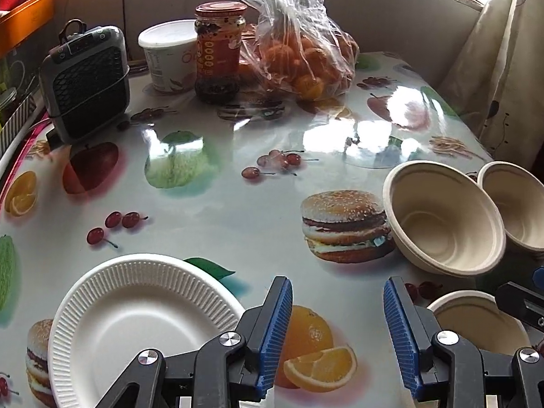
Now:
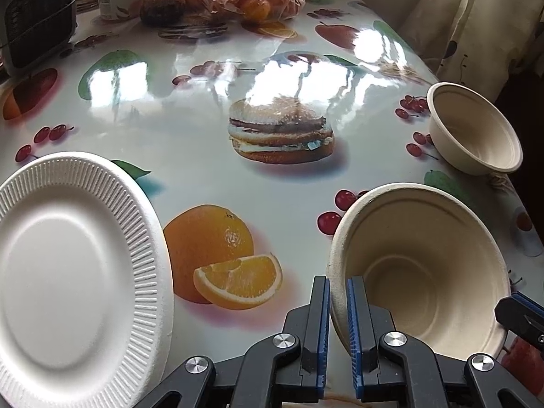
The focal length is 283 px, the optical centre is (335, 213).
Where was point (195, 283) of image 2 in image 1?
[285, 372]
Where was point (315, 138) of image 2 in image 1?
[380, 233]
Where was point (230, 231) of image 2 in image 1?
[313, 328]
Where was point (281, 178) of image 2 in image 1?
[353, 276]
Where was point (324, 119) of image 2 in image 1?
[385, 212]
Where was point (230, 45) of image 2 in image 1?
[289, 128]
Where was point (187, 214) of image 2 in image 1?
hidden
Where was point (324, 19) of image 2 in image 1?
[373, 89]
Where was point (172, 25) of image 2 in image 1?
[229, 103]
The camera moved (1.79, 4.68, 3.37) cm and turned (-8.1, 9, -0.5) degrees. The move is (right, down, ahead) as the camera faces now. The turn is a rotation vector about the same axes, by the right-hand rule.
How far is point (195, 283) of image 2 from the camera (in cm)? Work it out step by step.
Same point in image 1: (285, 372)
Lens distortion: too large to triangulate
Estimated depth ≈ 15.1 cm
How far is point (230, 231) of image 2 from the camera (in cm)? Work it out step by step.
Same point in image 1: (313, 328)
Lens distortion: too large to triangulate
Estimated depth ≈ 17.5 cm
